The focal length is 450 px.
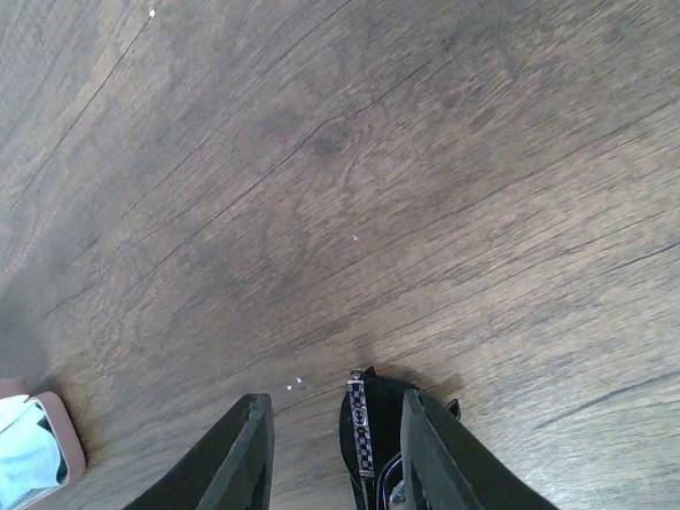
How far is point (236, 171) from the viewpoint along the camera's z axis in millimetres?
239

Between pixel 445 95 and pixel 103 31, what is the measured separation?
225mm

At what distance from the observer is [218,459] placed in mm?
65

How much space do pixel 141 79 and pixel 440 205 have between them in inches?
7.73

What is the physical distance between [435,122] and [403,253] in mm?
58

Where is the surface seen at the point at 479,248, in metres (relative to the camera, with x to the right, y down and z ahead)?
(0.058, -0.003, 0.186)

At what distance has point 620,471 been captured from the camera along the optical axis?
0.560 feet

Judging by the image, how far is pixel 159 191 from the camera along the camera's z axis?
0.873 feet

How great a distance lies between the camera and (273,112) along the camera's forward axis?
225 millimetres

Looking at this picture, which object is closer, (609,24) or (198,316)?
(609,24)

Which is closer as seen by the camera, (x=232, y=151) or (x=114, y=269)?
(x=232, y=151)

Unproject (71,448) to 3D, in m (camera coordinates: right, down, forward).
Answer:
(-0.196, 0.142, 0.319)

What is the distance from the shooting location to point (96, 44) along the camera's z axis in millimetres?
279

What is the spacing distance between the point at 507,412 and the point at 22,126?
0.373 m

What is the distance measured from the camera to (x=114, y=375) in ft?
0.992

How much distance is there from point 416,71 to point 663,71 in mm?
87

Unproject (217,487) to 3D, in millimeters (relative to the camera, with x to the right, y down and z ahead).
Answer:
(-17, 32, 61)

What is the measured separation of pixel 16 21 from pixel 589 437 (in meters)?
0.433

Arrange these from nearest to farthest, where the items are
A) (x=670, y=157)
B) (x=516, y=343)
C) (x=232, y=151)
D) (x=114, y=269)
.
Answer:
(x=670, y=157) < (x=516, y=343) < (x=232, y=151) < (x=114, y=269)

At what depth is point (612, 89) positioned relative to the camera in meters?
0.161

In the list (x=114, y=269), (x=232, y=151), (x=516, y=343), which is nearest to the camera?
(x=516, y=343)

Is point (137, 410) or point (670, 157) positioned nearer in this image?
point (670, 157)

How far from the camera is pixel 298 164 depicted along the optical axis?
0.725 ft
